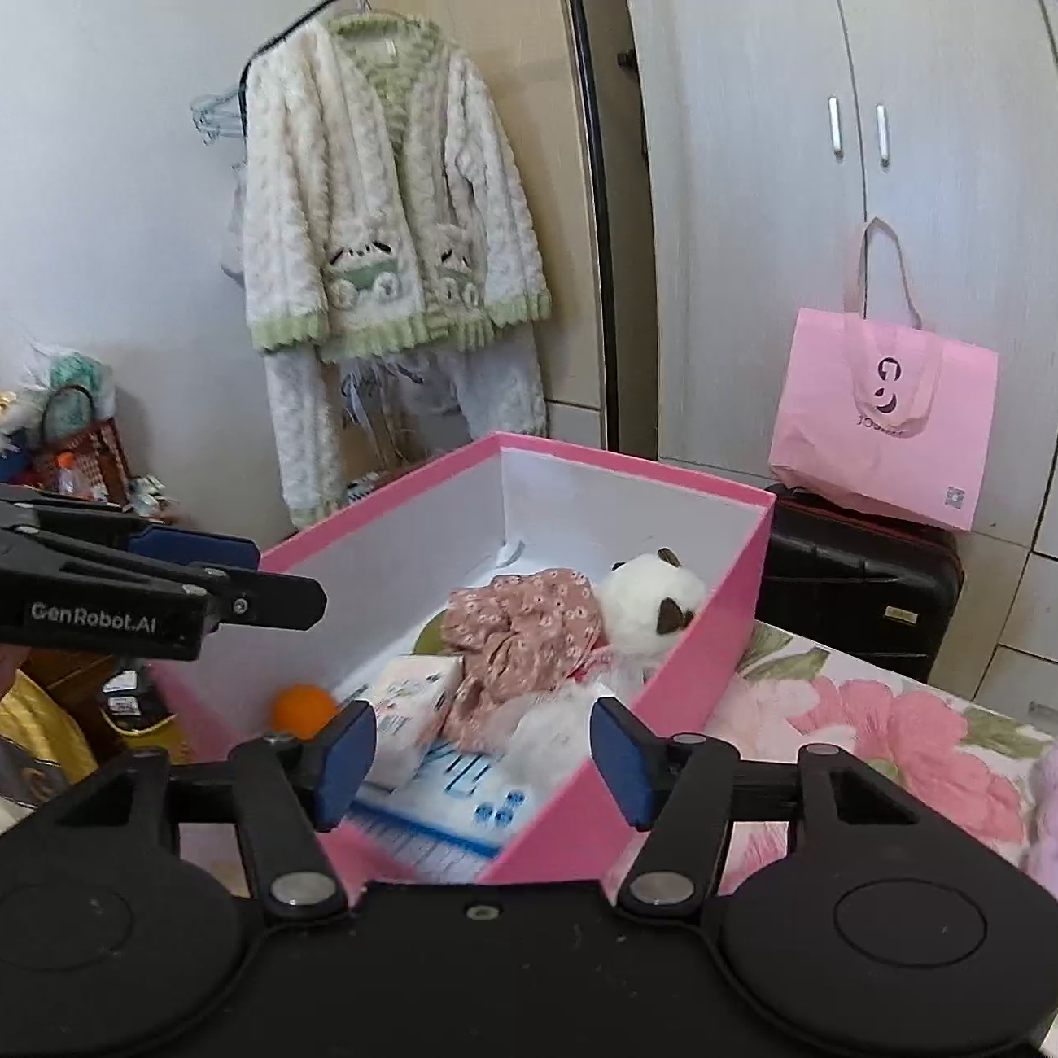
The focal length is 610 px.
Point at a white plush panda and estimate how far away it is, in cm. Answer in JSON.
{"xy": [651, 603], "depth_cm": 31.5}
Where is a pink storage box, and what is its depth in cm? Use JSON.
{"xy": [741, 569], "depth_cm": 28.0}
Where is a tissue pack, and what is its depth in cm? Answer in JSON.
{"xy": [411, 692], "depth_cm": 31.5}
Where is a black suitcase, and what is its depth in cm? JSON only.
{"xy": [863, 577], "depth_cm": 68.5}
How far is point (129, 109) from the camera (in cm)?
91.2
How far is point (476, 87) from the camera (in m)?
0.844
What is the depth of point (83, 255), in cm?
101.3
